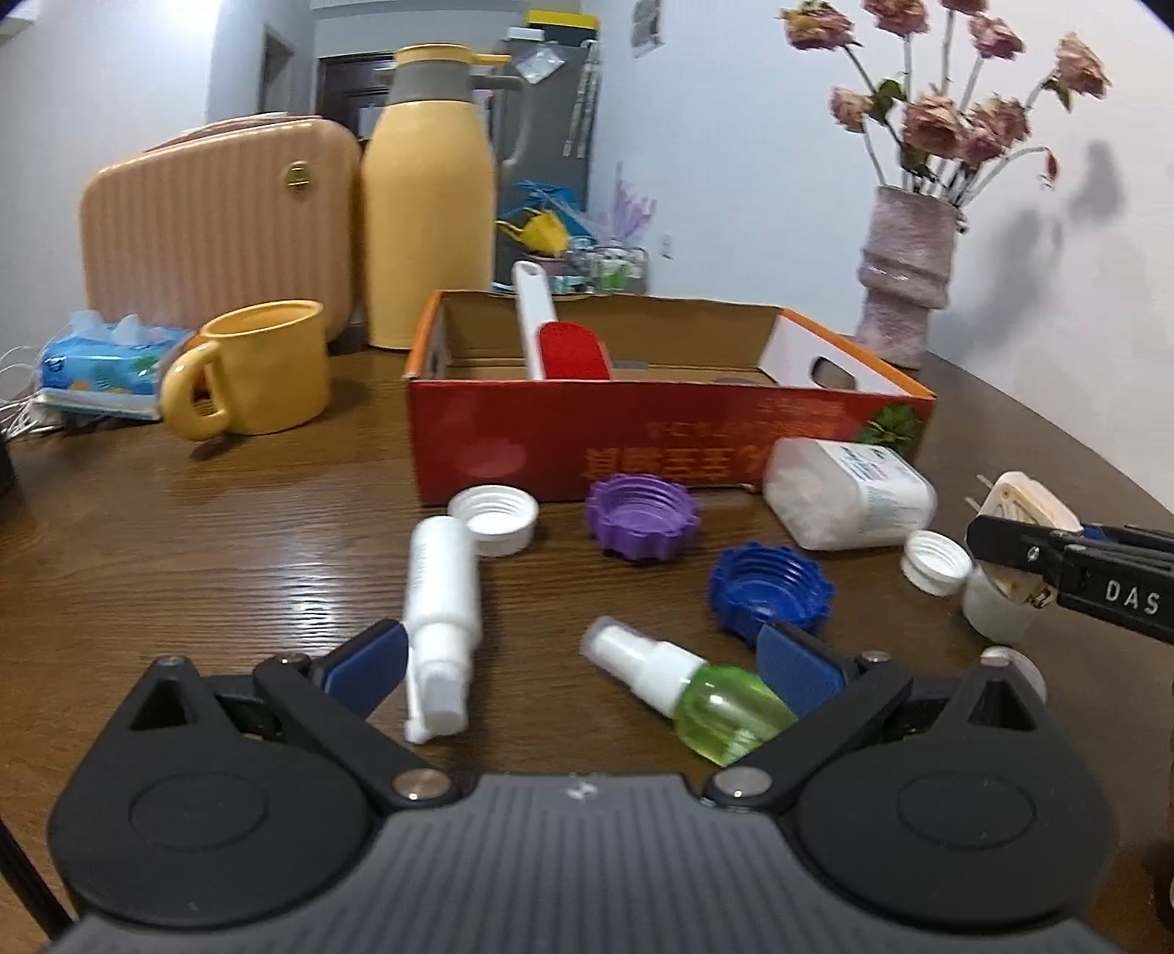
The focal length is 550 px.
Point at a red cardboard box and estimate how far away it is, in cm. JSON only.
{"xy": [698, 398], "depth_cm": 27.3}
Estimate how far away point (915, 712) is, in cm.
8.0
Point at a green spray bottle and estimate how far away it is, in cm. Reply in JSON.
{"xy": [723, 710], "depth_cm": 15.6}
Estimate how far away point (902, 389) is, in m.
0.34
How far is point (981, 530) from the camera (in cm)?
18.4
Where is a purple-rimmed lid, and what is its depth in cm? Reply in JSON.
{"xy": [637, 514], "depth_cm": 27.0}
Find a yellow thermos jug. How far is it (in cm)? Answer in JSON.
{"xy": [430, 164], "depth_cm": 42.5}
